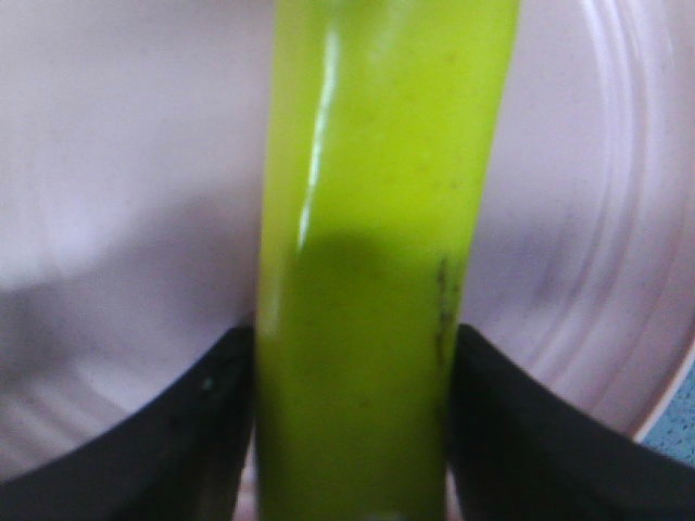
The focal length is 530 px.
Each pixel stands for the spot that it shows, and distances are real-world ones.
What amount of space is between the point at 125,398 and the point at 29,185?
4.8cm

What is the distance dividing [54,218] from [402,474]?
82 mm

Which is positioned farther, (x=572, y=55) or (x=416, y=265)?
(x=572, y=55)

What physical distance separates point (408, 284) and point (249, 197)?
0.137 feet

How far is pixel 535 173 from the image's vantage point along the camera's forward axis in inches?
5.08

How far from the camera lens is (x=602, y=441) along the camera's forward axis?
70 millimetres

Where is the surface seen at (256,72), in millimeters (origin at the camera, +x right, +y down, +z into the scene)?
(-19, -34, 109)

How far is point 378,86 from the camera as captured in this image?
0.279 ft

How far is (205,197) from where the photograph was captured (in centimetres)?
11.2

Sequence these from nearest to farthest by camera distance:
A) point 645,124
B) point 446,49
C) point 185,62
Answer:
point 446,49 < point 185,62 < point 645,124

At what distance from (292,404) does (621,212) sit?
0.09 metres

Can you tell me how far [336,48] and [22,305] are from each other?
3.09 inches

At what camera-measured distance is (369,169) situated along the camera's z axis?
0.09m

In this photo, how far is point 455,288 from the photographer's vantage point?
98 mm

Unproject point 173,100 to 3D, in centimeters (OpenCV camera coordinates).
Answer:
(-3.5, -2.7, 10.7)

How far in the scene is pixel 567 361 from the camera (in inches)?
5.44

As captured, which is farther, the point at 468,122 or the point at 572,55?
the point at 572,55

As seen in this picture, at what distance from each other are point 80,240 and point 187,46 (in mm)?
44

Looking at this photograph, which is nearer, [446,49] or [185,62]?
[446,49]

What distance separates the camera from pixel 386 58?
0.277 ft

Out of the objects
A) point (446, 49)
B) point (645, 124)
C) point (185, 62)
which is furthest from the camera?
point (645, 124)

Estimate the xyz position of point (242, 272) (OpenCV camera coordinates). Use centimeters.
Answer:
(-2.3, 0.8, 11.7)

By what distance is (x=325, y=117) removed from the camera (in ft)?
0.28
